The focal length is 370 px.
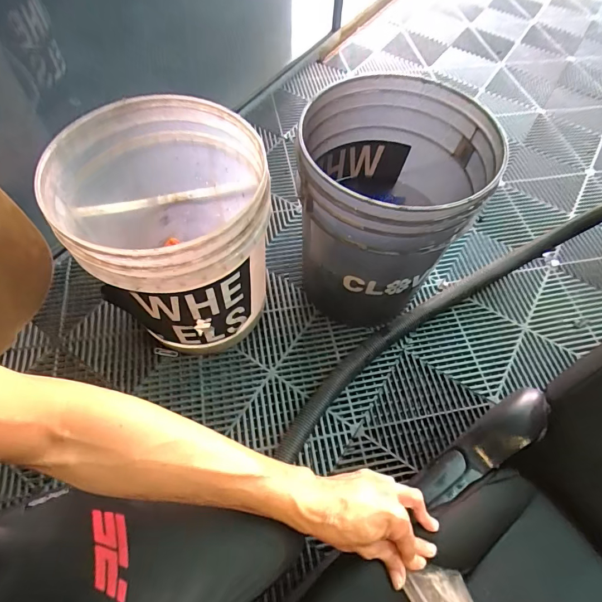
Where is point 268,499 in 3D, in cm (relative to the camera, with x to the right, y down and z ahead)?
(-3.1, 18.9, 35.3)

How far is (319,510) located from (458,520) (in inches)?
7.74

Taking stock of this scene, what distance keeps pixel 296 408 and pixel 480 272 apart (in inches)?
20.04

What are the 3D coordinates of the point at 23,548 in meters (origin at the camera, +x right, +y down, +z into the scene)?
(-0.271, 0.241, 0.361)

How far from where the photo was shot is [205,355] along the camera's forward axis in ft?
2.55

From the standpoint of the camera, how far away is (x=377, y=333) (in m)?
0.78

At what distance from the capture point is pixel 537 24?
134.9 centimetres

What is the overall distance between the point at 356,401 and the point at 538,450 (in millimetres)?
329

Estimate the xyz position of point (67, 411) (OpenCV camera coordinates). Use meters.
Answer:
(-0.186, 0.088, 0.295)

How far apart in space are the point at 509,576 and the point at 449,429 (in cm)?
29.7

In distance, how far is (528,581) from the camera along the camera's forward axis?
16.64 inches

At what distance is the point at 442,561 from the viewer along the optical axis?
0.42 meters

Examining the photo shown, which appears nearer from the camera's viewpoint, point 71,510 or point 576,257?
point 71,510

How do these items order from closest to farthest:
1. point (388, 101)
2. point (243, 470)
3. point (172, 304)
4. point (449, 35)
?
point (243, 470) < point (172, 304) < point (388, 101) < point (449, 35)

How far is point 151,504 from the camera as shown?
1.281ft

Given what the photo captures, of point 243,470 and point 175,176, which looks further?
point 175,176

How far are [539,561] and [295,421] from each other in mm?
403

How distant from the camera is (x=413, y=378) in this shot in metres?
0.76

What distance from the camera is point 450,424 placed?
713 millimetres

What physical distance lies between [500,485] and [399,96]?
2.006ft

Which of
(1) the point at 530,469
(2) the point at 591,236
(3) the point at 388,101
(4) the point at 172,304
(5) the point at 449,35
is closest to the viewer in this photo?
(1) the point at 530,469

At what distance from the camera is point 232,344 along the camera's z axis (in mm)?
784

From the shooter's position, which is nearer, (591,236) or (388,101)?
(388,101)
